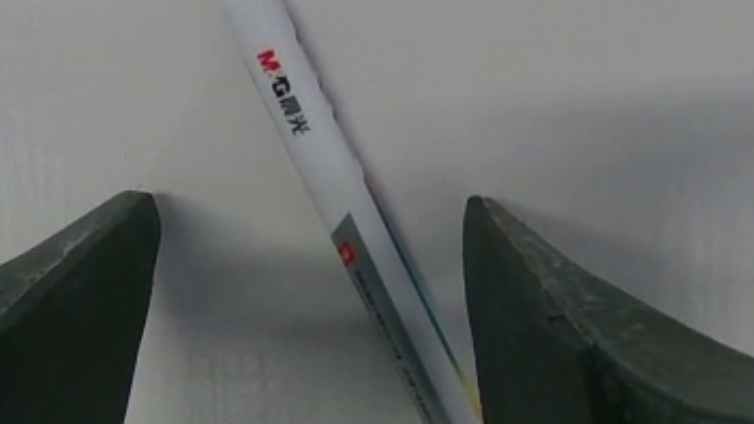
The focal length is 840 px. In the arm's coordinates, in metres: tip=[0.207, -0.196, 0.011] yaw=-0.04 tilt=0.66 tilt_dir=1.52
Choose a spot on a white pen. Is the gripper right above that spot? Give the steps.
White pen: at (393, 292)
Spot straight below the gripper: (347, 220)
Gap right in the image ≈ 0.009 m
Gap up in the image ≈ -0.013 m
Image right, in the arm's axes = (cos(yaw), sin(yaw)) = (cos(-0.04), sin(-0.04)) = (0.999, -0.040)
Image up, in the arm's axes = (-sin(yaw), cos(yaw)) = (0.040, 0.999)
Move = gap right · image right + gap up · image up = 0.009 · (0.999, -0.040) + (-0.013) · (0.040, 0.999) = (0.008, -0.013) m
Target = tip + move = (0.207, -0.196) + (0.008, -0.013) = (0.215, -0.209) m
Distance to move = √(0.008² + (-0.013)²) = 0.015 m
Lined up (within 0.02 m)? 0.015 < 0.02, so yes
